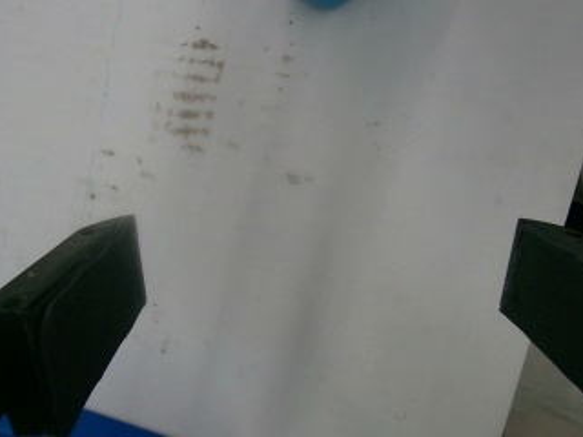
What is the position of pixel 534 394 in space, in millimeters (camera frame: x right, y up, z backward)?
(223, -161, -364)

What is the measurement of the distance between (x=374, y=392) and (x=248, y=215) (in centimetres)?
13.7

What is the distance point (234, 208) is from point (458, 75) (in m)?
0.158

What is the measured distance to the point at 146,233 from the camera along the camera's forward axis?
0.261 meters

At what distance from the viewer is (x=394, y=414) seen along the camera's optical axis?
25.0 centimetres

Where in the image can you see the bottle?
(325, 4)

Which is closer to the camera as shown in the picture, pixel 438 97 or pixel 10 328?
pixel 10 328

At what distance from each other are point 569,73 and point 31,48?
34.1cm

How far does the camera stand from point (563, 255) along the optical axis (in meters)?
0.076

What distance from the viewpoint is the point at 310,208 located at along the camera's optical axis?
0.249m

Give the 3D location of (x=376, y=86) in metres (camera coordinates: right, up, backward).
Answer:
(0.051, 0.080, -0.242)

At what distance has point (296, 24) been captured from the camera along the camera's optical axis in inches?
9.64

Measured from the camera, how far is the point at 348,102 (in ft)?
0.800

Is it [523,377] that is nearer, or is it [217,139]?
[217,139]

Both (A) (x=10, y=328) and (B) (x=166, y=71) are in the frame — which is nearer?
(A) (x=10, y=328)

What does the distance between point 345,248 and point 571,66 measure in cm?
16.7

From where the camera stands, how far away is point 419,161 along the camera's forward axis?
24.1 centimetres

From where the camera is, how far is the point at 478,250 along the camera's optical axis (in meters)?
0.240
